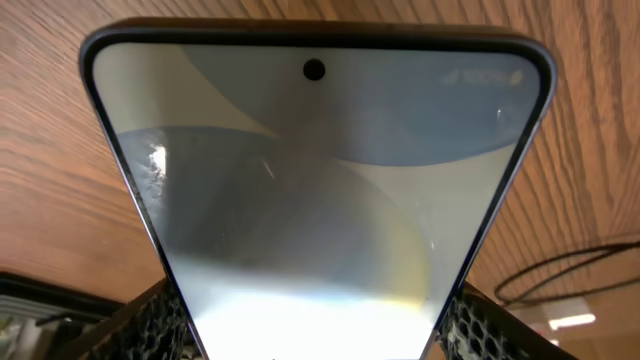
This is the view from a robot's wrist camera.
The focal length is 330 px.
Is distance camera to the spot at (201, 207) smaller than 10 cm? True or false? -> true
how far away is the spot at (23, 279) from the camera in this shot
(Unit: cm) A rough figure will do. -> Estimated at 31 cm.
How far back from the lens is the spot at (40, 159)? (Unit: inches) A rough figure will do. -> I'd say 7 in.
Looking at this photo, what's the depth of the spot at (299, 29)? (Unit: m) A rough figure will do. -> 0.05 m or so.
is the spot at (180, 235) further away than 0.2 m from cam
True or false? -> false
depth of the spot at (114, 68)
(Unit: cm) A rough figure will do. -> About 5 cm from the camera.
